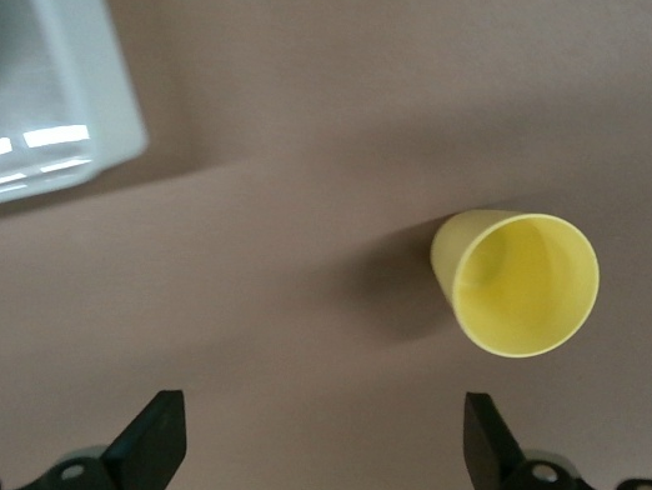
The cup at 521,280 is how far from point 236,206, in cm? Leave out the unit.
18
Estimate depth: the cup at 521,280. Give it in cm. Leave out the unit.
28
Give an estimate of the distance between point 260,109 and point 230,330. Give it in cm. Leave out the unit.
14
